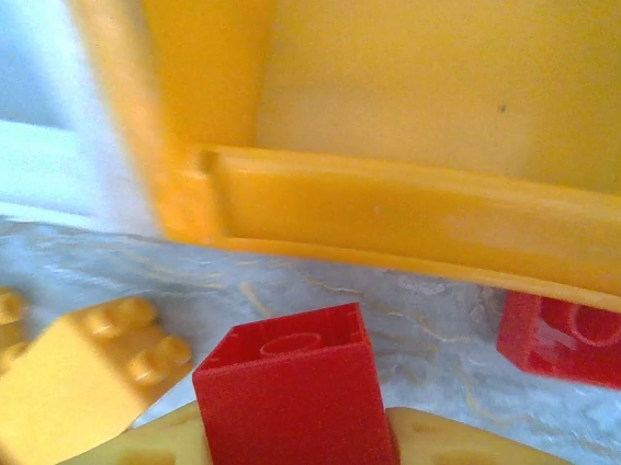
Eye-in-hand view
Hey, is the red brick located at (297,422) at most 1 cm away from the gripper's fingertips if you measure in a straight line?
No
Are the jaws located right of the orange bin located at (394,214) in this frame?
No
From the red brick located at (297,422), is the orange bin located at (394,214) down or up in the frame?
Up
